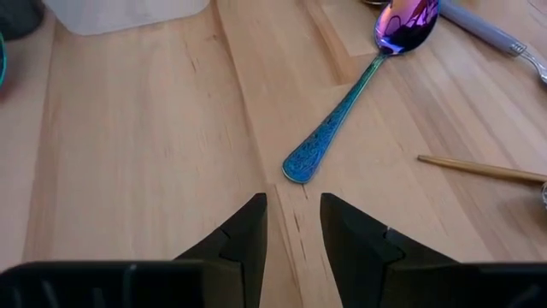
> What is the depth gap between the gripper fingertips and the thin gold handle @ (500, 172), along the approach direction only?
Looks like 6.9 centimetres.
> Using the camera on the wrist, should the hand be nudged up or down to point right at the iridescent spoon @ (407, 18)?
Move the hand up.
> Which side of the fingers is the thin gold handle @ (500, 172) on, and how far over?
Best guess: 13.9 centimetres to the right.
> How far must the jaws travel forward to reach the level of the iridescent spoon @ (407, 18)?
Looks like 14.7 centimetres.
